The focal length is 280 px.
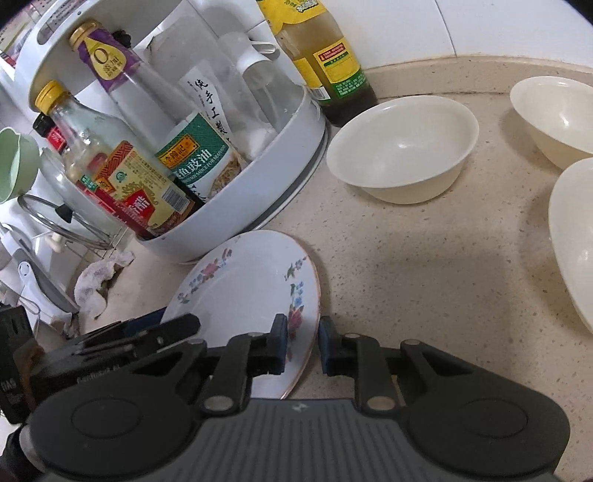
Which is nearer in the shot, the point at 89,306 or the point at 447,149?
the point at 447,149

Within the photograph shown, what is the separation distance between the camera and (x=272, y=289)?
0.188 m

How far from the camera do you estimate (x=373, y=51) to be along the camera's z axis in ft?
0.861

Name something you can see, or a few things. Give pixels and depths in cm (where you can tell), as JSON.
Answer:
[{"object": "dark sauce bottle", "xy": [326, 67], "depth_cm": 24.1}, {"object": "pot lid rack", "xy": [55, 223]}, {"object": "crumpled cloth", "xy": [98, 277], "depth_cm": 40.7}]

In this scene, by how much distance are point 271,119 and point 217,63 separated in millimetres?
87

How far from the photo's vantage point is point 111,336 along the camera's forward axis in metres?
0.212

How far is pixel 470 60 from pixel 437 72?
4.5 cm

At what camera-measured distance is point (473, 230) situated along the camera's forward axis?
152 millimetres

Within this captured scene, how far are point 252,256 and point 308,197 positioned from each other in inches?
3.42

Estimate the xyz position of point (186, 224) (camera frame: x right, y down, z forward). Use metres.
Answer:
(-0.104, -0.030, 0.239)

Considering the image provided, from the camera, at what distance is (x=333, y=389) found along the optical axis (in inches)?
5.55

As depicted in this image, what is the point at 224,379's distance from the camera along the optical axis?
0.216 ft

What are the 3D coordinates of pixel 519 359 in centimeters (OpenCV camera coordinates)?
(11.0, 5.2, 9.8)

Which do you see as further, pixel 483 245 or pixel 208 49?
pixel 208 49

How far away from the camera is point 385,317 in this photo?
15.6 cm

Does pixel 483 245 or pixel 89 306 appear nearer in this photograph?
pixel 483 245

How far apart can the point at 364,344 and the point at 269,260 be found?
0.124 meters
